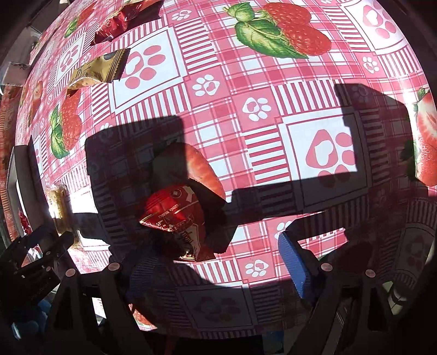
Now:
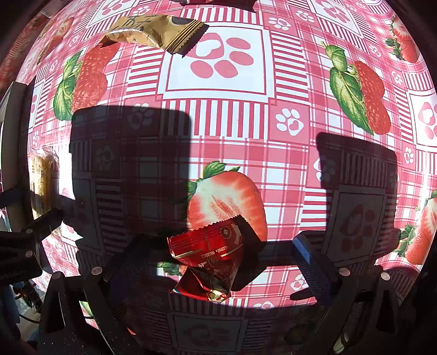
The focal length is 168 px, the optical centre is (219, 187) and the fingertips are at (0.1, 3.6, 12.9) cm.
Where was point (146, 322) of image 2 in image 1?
[162, 304]
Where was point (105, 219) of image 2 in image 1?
[105, 216]
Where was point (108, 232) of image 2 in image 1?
[110, 226]
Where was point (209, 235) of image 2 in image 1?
[161, 198]
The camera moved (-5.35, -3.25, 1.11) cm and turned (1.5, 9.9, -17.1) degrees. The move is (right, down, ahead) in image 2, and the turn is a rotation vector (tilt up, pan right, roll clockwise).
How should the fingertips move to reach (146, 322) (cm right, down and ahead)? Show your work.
In image 1: (162, 304)
Lens distortion: large, but it mostly cancels out here
Corrected for the turn = (162, 304) rotated by (-1.5, -9.9, 17.1) degrees = (88, 293)
Disparity in x = 88 - 146 = -58 px
Pixels from centre = 88 - 219 = -131 px
Depth = (focal length · move right - pixels from centre · move ahead) / disparity = (168 · (-5.35) - (-131) · 1.11) / (-58) = (-898.8 - (-145.41)) / (-58) = -753.39 / (-58) = 13.0 cm
Right of the camera ≈ -8.2 cm
Down from the camera ≈ 15.1 cm
From the fingertips = (right, down, depth) - fingertips = (-8.2, 15.1, 13.0) - (0.1, 3.6, 12.9) = (-8.3, 11.5, 0.1) cm
Would closing now pinch that exact spot? no
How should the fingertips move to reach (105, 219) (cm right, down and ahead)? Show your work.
In image 1: (105, 216)
Lens distortion: too large to triangulate
Depth by eye ≈ 11.0 cm
Right of the camera ≈ -9.2 cm
Down from the camera ≈ 2.5 cm
From the fingertips = (right, down, depth) - fingertips = (-9.2, 2.5, 11.0) - (0.1, 3.6, 12.9) = (-9.3, -1.1, -1.9) cm
Would closing now pinch that exact spot? no
